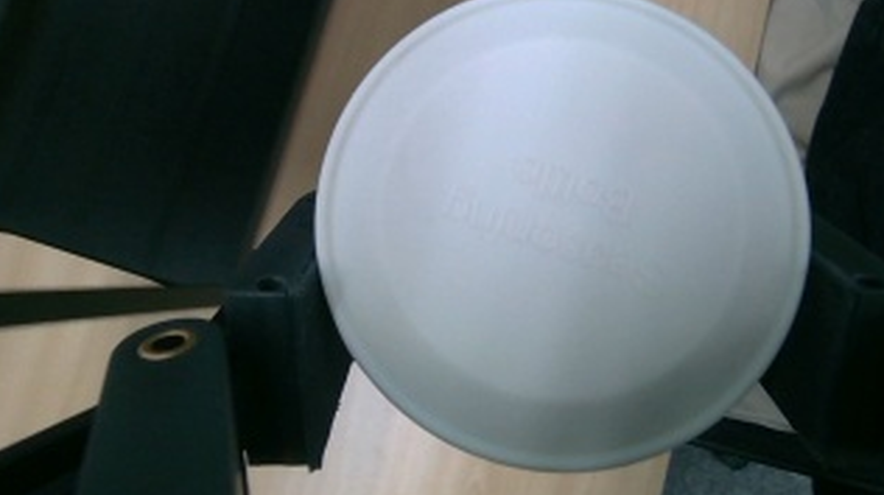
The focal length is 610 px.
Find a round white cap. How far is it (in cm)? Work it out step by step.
Pixel: (563, 225)
Endpoints: (317, 229), (809, 229)
Apparent span = 809 − 317 = 492 px
Actual span ≈ 6.4 cm
Distance from the camera = focal length × actual span ÷ apparent span = 610 × 6.4 ÷ 492 = 7.9 cm
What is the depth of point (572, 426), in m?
0.08
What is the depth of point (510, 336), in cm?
8.0
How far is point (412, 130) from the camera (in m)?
0.08
